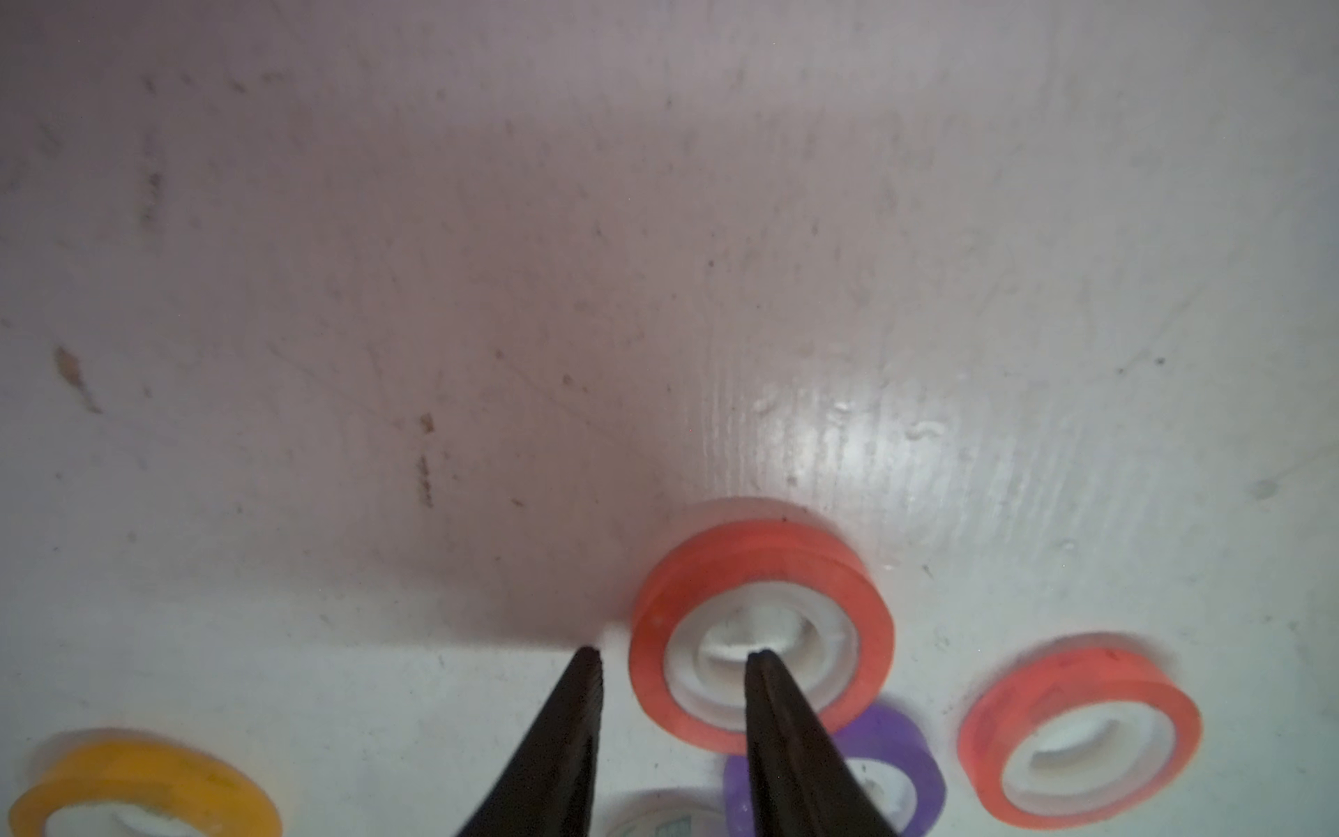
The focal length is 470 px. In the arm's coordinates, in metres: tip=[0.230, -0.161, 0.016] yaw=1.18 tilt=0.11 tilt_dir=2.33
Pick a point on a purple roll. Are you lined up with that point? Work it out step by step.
Purple roll: pixel (881, 742)
Spot straight below the gripper: (669, 670)
Offset right in the picture ≈ 0.050 m
Offset up in the picture ≈ -0.026 m
Picture right, in the arm's axes = (cos(yaw), sin(yaw)) = (cos(1.18), sin(1.18)) = (0.381, 0.925)
Picture up, in the arm's axes = (-sin(yaw), cos(yaw)) = (-0.925, 0.381)
Move = offset right × picture right + offset up × picture up = 0.050 × (0.381, 0.925) + (-0.026) × (-0.925, 0.381) = (0.043, 0.036) m
New position = tip + move = (0.230, -0.161) + (0.043, 0.036) = (0.273, -0.125) m
Length of the move = √(0.043² + 0.036²) = 0.056 m
Lined up (within 0.02 m)? 0.056 ≥ 0.02, so no
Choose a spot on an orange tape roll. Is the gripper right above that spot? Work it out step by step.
Orange tape roll: pixel (1081, 734)
Spot straight below the gripper: (669, 670)
Offset right in the picture ≈ 0.102 m
Offset up in the picture ≈ -0.029 m
Picture right, in the arm's axes = (cos(yaw), sin(yaw)) = (cos(1.18), sin(1.18)) = (0.381, 0.925)
Picture up, in the arm's axes = (-sin(yaw), cos(yaw)) = (-0.925, 0.381)
Move = offset right × picture right + offset up × picture up = 0.102 × (0.381, 0.925) + (-0.029) × (-0.925, 0.381) = (0.066, 0.083) m
New position = tip + move = (0.230, -0.161) + (0.066, 0.083) = (0.296, -0.078) m
Length of the move = √(0.066² + 0.083²) = 0.106 m
Lined up (within 0.02 m)? 0.106 ≥ 0.02, so no
